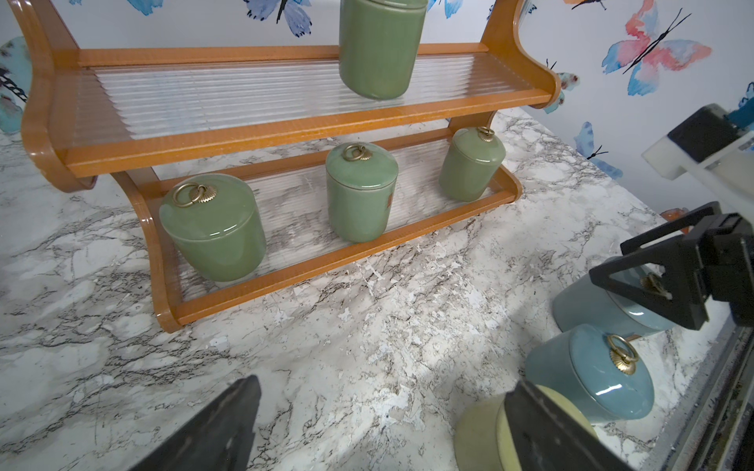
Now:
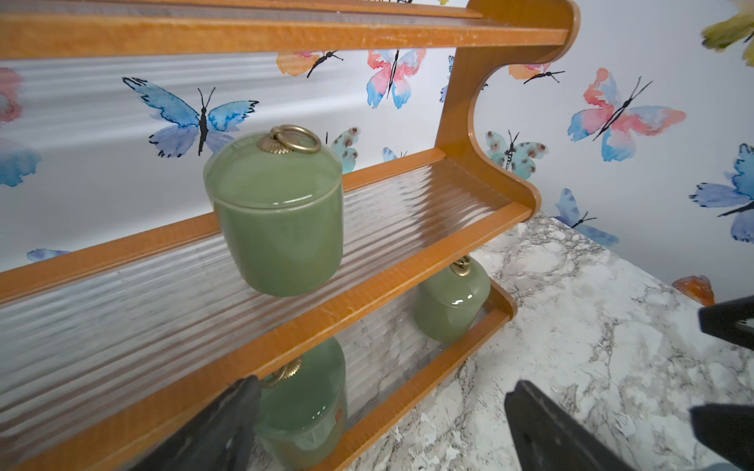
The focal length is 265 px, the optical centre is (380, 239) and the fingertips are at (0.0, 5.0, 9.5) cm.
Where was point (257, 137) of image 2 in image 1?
out of view
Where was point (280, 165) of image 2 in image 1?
out of view
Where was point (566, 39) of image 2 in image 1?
out of view
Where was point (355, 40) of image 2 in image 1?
out of view
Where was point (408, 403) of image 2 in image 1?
[429, 226]
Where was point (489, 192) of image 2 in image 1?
[519, 82]
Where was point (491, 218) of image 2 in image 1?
[517, 93]
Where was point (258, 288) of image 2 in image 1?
[347, 81]
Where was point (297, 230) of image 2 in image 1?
[389, 32]
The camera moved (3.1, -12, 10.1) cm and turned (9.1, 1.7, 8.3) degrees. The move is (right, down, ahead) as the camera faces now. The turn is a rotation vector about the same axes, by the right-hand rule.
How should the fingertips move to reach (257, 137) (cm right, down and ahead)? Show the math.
Same point in image 1: out of view, so can't triangulate
Depth ≈ 15.5 cm
Right of the camera ≈ -7.2 cm
Down from the camera ≈ -5.6 cm
Offset = (right, down, depth) − fingertips = (-7.2, -5.6, 15.5) − (0.0, 5.0, 9.5) = (-7.2, -10.6, 6.0) cm
If I closed now, would that point be between the fingertips? no
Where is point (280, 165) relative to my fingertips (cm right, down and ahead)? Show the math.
Same point in image 1: out of view, so can't triangulate
Depth ≈ 14.0 cm
Right of the camera ≈ -5.3 cm
Down from the camera ≈ -3.7 cm
Offset = (right, down, depth) − fingertips = (-5.3, -3.7, 14.0) − (0.0, 5.0, 9.5) = (-5.3, -8.7, 4.5) cm
If I closed now, would that point be between the fingertips? no
